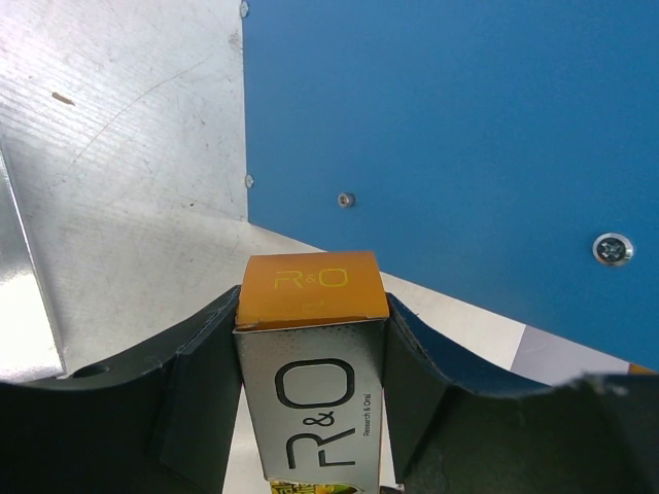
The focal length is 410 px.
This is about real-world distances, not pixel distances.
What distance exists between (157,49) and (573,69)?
0.852 feet

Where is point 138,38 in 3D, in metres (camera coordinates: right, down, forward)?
(-0.127, -0.143, 0.269)

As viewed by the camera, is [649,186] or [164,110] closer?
[649,186]

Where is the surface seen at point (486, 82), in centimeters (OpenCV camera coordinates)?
(6.0, -6.4, 15.2)

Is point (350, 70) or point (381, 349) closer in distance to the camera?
point (381, 349)

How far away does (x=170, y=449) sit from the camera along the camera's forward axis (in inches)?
2.78

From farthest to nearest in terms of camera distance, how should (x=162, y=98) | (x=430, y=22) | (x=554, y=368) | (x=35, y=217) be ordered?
1. (x=554, y=368)
2. (x=162, y=98)
3. (x=35, y=217)
4. (x=430, y=22)

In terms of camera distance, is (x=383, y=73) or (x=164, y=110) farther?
(x=164, y=110)

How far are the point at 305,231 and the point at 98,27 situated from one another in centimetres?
18.5

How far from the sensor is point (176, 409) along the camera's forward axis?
7.3 centimetres

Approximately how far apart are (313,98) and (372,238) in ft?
0.309

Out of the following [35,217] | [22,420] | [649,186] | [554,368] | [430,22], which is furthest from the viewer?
[554,368]

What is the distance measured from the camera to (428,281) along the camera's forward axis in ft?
0.625

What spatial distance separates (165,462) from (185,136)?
0.895ft

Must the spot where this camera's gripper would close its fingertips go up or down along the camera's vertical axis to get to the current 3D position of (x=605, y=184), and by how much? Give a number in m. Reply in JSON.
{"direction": "up", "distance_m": 0.038}

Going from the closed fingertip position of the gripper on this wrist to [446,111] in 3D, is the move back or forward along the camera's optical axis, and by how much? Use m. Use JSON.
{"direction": "forward", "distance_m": 0.020}

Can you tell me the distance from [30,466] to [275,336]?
0.258ft

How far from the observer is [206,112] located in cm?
30.6

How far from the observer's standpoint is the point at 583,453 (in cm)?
3.4

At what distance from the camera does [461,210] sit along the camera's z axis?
169 mm

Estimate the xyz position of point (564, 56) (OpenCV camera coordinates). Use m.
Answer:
(0.076, -0.063, 0.128)

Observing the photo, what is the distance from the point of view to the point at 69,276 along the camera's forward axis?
0.905 ft

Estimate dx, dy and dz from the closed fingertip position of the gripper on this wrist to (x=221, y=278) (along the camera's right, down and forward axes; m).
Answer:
(-0.084, 0.006, 0.194)

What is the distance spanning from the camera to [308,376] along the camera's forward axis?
0.129 metres

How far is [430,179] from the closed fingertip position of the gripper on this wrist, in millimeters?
78

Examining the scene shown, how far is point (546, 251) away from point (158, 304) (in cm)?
27.6

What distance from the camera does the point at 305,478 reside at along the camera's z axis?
0.517 feet
